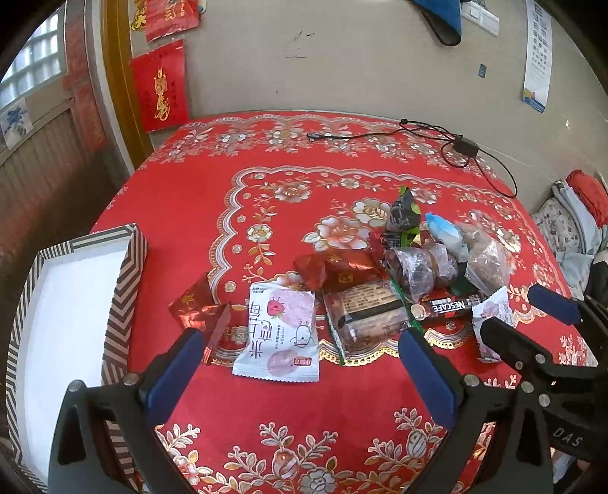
(1) What's the white strawberry rice-cracker packet at x=281, y=350's width (cm)? Tell me briefly.
Solution: In reality, the white strawberry rice-cracker packet at x=281, y=350 is 5.1cm wide.
